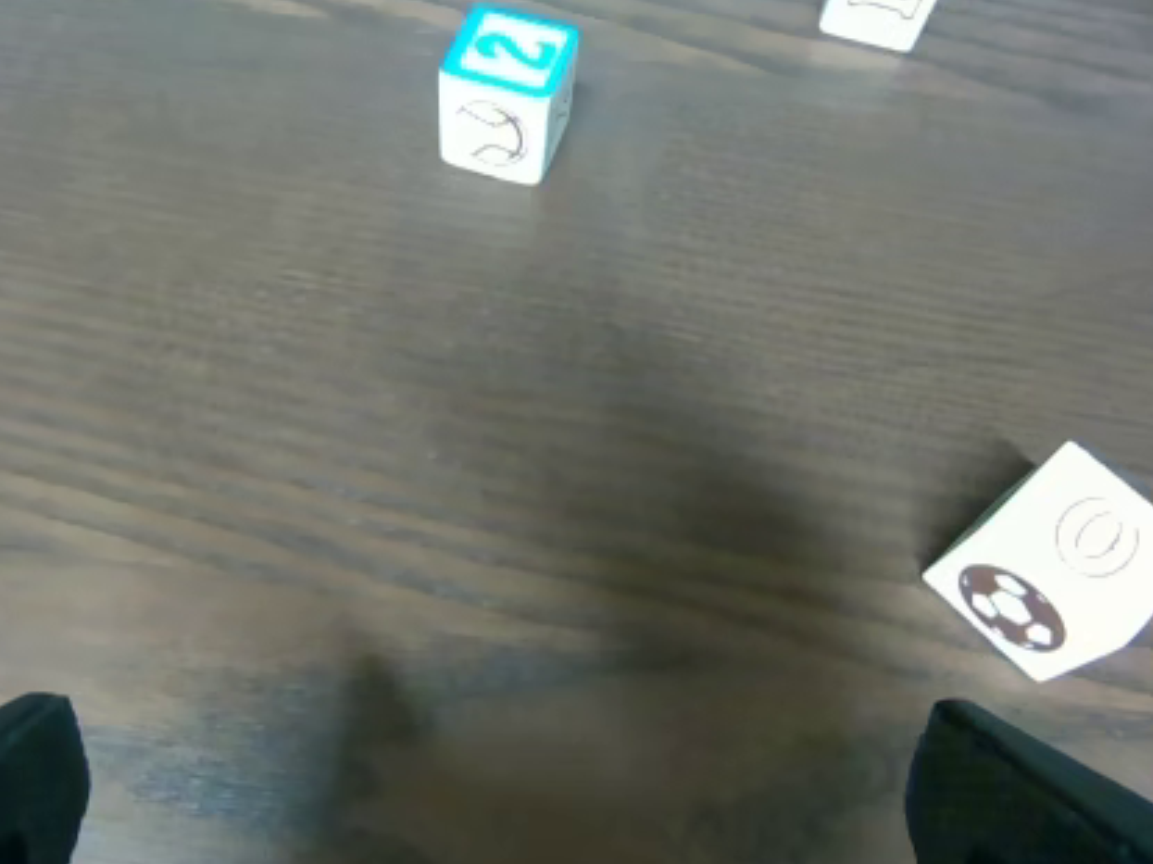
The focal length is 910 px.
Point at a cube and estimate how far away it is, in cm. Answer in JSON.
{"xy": [512, 59], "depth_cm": 22.5}
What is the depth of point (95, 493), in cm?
19.9
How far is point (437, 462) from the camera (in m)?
0.20
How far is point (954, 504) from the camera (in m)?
0.20
